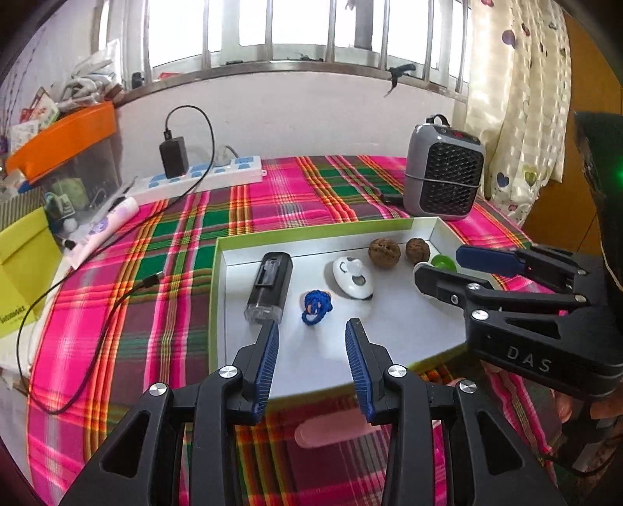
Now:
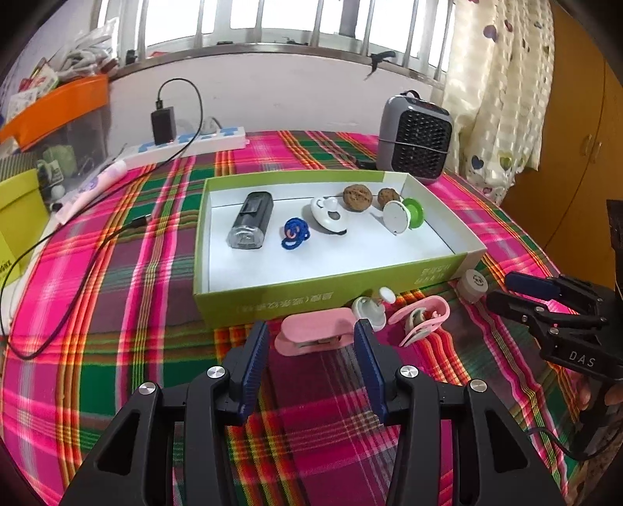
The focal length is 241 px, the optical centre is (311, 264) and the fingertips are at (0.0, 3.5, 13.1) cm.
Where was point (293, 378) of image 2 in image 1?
[312, 467]
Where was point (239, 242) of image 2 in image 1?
[256, 317]
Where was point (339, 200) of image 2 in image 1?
[364, 255]
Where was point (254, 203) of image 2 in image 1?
[271, 271]
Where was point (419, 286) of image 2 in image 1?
[445, 362]
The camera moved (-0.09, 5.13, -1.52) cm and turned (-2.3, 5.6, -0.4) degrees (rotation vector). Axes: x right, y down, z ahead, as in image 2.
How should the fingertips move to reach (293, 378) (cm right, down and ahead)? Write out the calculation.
Same point in image 1: (312, 467)
Lens distortion: too large to triangulate
Depth ≈ 12.6 cm
Right of the camera ≈ -1.0 cm
Down from the camera ≈ 6.4 cm
From the fingertips = (right, down, depth) - fingertips = (-1.0, 6.4, 12.6) - (0.0, 3.5, 13.1) = (-1.0, 2.9, -0.5) cm
Would the fingertips close on that exact spot? no
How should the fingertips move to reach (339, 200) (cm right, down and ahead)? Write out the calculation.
Same point in image 1: (364, 255)
Lens distortion: small
Corrected for the turn = (364, 255) rotated by (2.3, -5.6, 0.4) degrees = (340, 246)
Shift in y = 246 - 200 = 46 px
Pixels from centre = 246 - 264 = -18 px
Depth = (focal length · move down - pixels from centre · move ahead) / shift = (241 · 5.13 - (-18) · (-1.52)) / 46 = (1236.33 - 27.36) / 46 = 1208.97 / 46 = 26.3 cm
Right of the camera ≈ 3.1 cm
Down from the camera ≈ -7.3 cm
From the fingertips = (right, down, depth) - fingertips = (3.1, -7.3, 26.3) - (0.0, 3.5, 13.1) = (3.1, -10.8, 13.2) cm
Would the fingertips close on that exact spot? no
